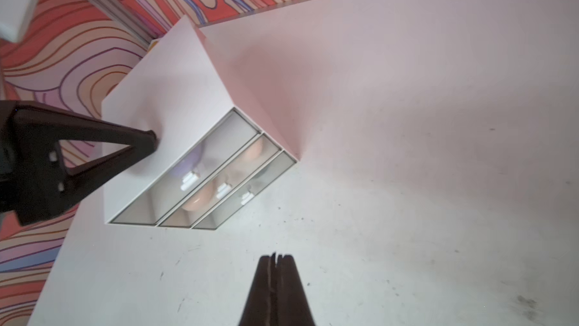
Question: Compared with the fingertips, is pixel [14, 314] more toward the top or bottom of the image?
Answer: Bottom

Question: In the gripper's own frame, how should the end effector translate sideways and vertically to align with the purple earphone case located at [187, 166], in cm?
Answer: Left 9.2 centimetres; down 2.2 centimetres

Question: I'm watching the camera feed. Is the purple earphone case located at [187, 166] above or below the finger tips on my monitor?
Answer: Above

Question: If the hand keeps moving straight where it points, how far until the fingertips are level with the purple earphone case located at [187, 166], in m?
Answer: 0.114 metres

